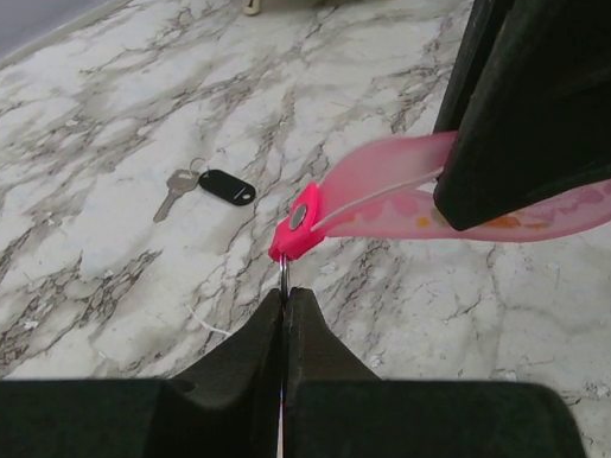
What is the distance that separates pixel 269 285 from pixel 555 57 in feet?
0.774

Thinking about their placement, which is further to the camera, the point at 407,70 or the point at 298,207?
the point at 407,70

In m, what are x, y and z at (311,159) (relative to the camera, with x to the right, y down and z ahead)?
(0.005, -0.054, 0.365)

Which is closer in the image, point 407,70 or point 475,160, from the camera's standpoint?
point 475,160

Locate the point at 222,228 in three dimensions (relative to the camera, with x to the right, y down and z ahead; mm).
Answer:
(-58, 0, 329)

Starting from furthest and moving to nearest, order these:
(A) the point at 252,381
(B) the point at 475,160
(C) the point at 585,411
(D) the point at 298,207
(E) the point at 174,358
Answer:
(E) the point at 174,358, (C) the point at 585,411, (D) the point at 298,207, (B) the point at 475,160, (A) the point at 252,381

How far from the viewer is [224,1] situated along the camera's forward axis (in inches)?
21.26

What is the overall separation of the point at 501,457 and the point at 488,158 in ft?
0.248

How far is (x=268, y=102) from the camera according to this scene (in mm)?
414

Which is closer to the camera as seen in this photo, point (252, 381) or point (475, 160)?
point (252, 381)

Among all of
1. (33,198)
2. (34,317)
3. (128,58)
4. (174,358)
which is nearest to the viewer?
(174,358)

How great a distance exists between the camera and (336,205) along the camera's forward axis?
0.377 feet

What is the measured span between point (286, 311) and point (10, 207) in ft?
1.084

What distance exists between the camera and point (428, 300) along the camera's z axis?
28.0cm

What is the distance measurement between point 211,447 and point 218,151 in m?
0.348

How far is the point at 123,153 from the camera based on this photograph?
1.274 ft

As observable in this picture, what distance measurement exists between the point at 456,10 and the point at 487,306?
1.154 feet

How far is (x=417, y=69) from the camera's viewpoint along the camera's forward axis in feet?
1.406

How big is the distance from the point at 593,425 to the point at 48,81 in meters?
0.530

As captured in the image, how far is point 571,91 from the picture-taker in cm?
8.3

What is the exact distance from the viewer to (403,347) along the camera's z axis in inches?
10.36

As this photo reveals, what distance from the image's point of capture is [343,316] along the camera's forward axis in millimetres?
278

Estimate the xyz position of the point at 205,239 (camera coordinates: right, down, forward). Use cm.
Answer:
(-6.9, 0.7, 32.4)
